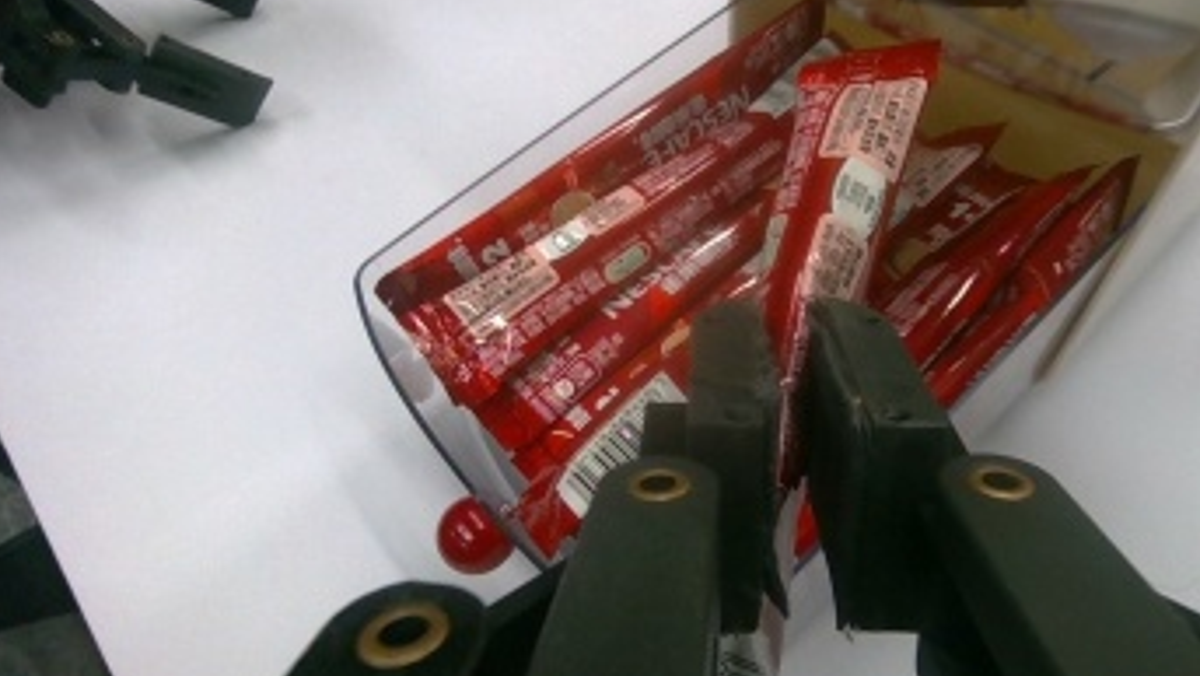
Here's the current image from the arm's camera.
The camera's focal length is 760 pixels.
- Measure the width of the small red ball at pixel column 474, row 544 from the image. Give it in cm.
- It measures about 1.6 centimetres.
